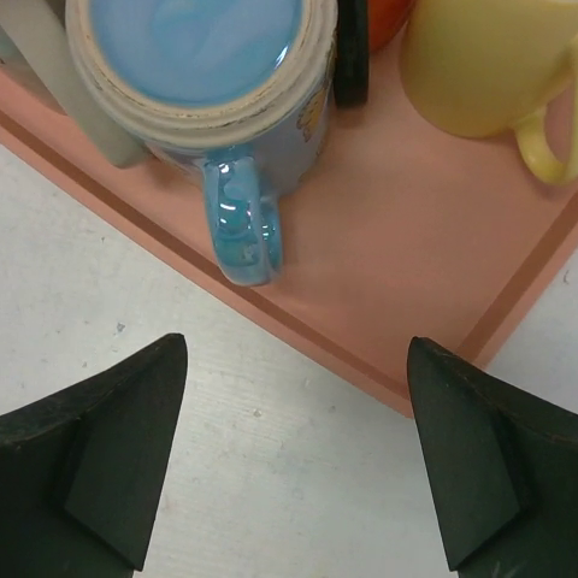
Q: When the blue mug @ [193, 48] and the yellow mug @ [489, 59] are slid together sideways, which edge of the blue mug @ [193, 48] makes contact, right or left?
A: Right.
Q: Would the blue mug @ [193, 48] be in the half of this photo touching the neighbouring image if the neighbour went on the left?
A: Yes.
Q: Which side of the yellow mug @ [489, 59] is its near side to the gripper, left or right, as the camera sees it?
A: Left.
